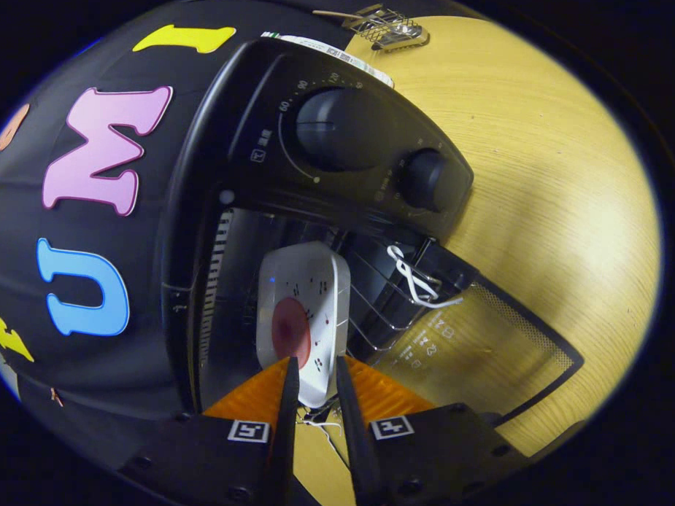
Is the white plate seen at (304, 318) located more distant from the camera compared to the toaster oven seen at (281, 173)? Yes
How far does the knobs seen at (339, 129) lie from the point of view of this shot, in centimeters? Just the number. 7.0
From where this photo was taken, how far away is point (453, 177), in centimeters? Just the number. 11.0
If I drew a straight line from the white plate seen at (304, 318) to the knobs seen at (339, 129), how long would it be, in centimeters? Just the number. 16.3
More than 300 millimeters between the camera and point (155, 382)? Yes
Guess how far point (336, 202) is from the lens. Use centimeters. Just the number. 9.5
